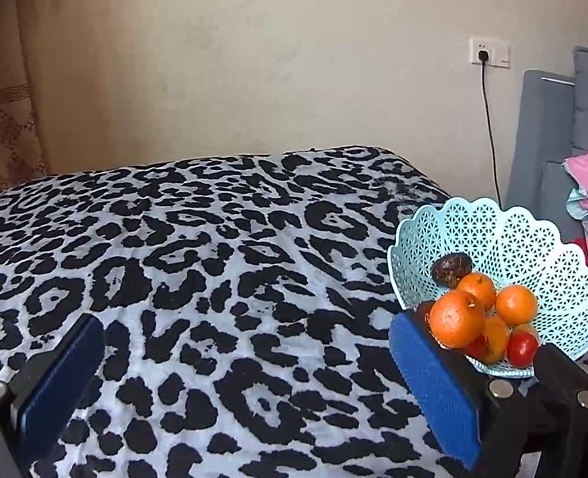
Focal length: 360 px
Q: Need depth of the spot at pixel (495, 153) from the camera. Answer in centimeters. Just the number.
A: 114.7
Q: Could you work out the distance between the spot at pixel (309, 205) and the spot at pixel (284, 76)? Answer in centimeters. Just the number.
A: 67.8
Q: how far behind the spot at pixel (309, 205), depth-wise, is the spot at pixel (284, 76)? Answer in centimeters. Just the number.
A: 51.8
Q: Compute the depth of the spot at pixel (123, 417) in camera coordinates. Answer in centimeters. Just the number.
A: 21.3
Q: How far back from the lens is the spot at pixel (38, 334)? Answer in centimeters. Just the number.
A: 25.8
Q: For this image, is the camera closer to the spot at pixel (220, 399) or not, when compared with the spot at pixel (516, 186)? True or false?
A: true
